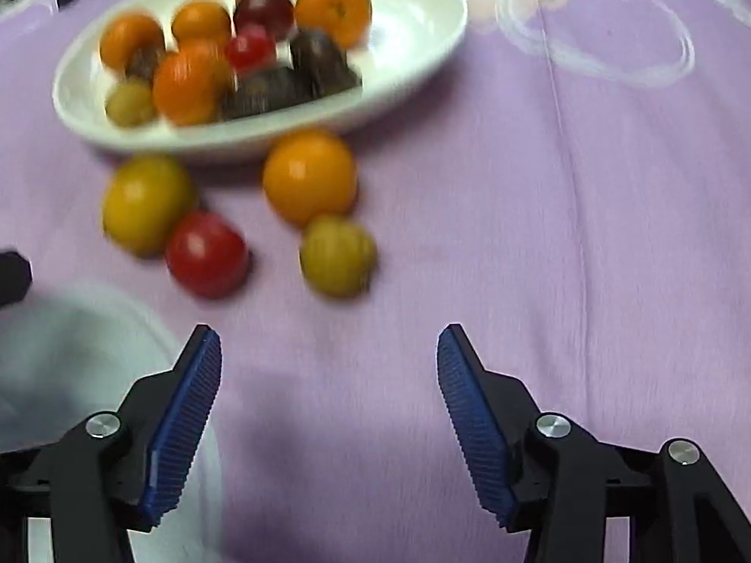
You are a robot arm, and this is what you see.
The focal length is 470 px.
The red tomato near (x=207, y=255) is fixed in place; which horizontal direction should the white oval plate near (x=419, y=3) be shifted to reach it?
left

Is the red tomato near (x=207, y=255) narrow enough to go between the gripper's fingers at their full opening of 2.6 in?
yes

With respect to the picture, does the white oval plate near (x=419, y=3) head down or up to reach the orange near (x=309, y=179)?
down

